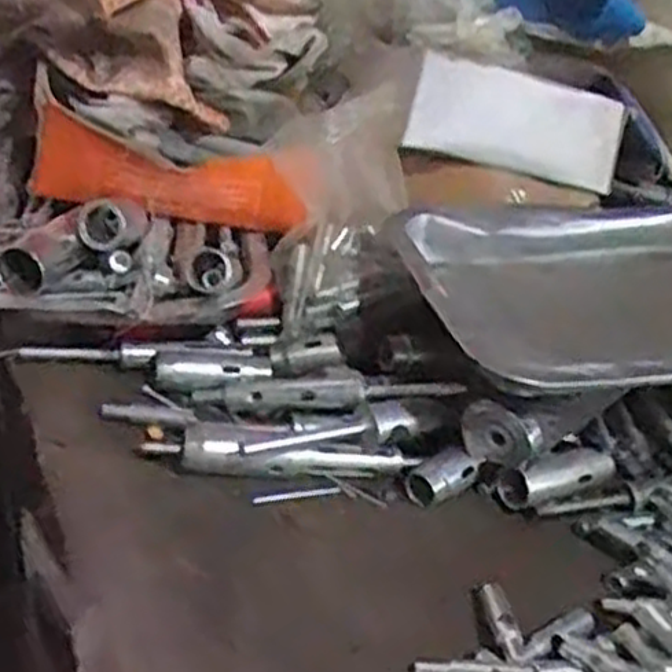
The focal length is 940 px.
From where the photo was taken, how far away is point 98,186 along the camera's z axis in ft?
1.863

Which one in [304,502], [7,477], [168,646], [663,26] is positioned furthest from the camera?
[7,477]

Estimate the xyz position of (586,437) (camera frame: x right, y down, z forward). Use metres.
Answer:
(0.145, 0.059, 0.551)

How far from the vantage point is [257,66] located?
0.582 metres

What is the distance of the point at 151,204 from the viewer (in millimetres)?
545

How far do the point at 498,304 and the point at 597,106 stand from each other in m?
0.151

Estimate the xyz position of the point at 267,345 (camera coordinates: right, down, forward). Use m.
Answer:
(-0.044, 0.006, 0.601)

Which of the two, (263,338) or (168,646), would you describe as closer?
(168,646)

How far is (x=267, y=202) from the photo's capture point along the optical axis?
0.575m

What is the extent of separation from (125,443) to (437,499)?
173 mm

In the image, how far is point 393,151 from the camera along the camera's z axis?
0.598m

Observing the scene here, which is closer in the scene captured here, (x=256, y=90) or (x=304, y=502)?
(x=304, y=502)

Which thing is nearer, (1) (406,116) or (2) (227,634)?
(2) (227,634)

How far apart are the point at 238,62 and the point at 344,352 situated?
19.0 centimetres

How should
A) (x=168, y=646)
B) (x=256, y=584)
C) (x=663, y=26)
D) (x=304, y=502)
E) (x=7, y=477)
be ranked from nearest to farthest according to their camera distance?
(x=168, y=646) → (x=256, y=584) → (x=304, y=502) → (x=663, y=26) → (x=7, y=477)

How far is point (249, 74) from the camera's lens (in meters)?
0.581

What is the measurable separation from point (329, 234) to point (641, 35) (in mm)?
258

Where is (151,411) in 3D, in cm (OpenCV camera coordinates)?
(-10.3, 4.2, 52.4)

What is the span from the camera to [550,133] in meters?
0.644

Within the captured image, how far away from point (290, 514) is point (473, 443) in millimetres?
106

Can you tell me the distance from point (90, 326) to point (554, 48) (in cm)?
38.2

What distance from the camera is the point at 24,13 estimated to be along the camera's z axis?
0.577 metres

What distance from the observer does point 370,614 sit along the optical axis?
0.447 metres
